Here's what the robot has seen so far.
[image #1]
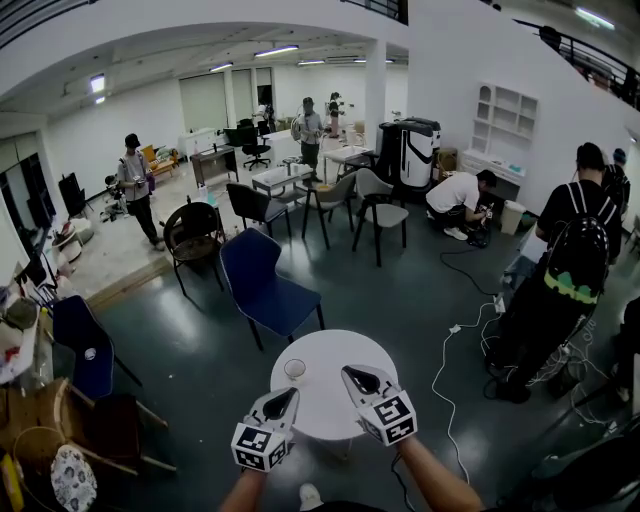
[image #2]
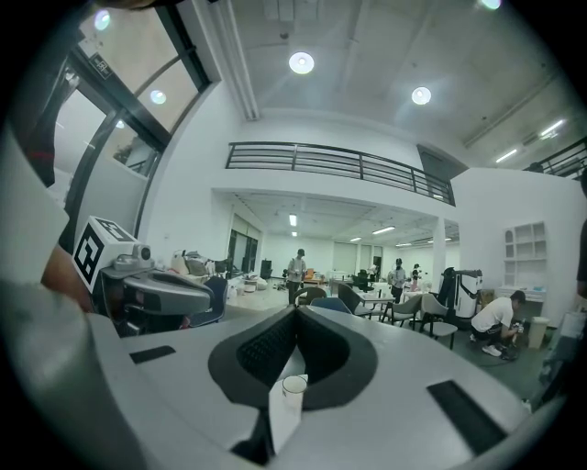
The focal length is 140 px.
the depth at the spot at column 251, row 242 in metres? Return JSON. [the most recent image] {"estimate_m": 6.49}
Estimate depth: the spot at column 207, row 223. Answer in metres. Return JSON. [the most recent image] {"estimate_m": 2.96}
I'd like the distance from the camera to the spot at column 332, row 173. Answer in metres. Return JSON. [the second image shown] {"estimate_m": 3.14}
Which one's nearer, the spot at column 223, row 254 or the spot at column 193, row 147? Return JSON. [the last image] {"estimate": "spot at column 193, row 147"}
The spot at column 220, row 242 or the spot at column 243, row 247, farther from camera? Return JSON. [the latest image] {"estimate": "spot at column 243, row 247"}
